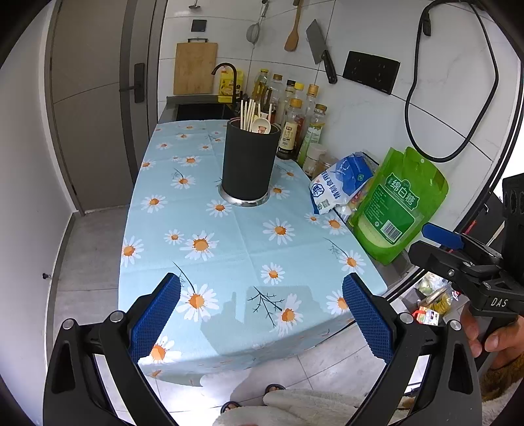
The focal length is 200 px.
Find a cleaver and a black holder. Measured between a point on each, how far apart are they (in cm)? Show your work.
Cleaver: at (319, 49), depth ≈ 46.2 cm
Black holder: at (250, 153), depth ≈ 35.8 cm
Offset across the image ≈ 47.3 cm
Depth offset = 46.2 − 35.8 = 10.4 cm
Total distance = √(offset across the image² + depth offset²) = √(47.3² + 10.4²) = 48.4 cm
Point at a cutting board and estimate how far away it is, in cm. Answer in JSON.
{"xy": [195, 59], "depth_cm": 90.8}
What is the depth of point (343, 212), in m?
0.453
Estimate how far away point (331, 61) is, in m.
0.443
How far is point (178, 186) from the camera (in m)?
0.446
